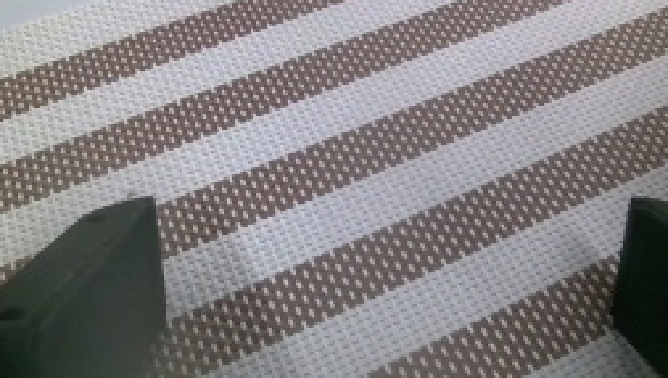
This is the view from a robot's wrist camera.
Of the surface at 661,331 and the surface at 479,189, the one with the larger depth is the surface at 479,189.
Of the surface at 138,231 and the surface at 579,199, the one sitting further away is the surface at 579,199.
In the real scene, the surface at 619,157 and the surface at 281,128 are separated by 0.070 m, point to point.
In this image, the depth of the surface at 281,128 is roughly 0.122 m.
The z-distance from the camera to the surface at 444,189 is 0.114 m.
